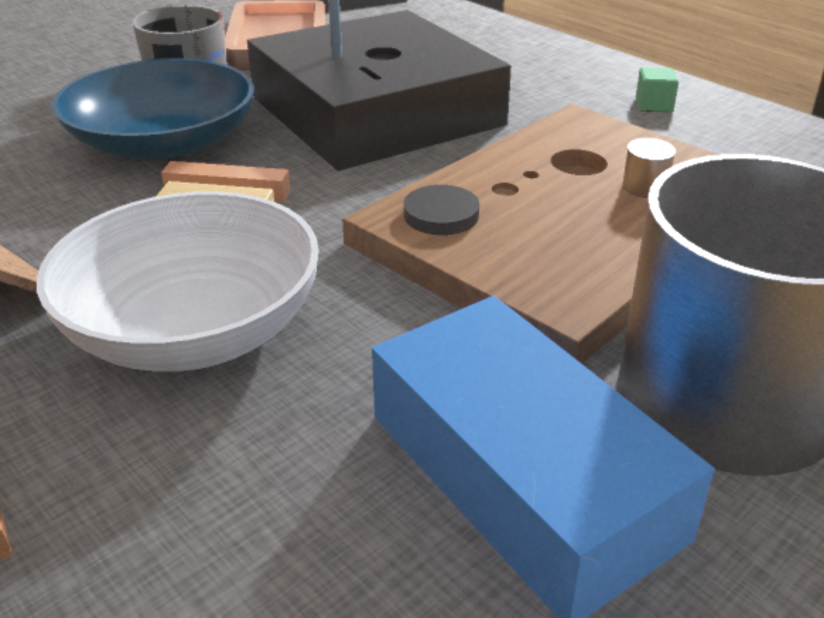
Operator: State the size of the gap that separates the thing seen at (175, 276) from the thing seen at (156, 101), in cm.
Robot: 8.3
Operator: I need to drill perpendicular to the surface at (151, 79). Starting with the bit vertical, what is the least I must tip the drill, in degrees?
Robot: 57
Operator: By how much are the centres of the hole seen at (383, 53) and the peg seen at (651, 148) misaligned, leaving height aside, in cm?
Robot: 19.8
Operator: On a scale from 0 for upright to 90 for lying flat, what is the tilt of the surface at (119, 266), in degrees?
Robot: 42
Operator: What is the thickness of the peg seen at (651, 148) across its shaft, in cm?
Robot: 2.5
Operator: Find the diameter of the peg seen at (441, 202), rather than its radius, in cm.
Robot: 3.9
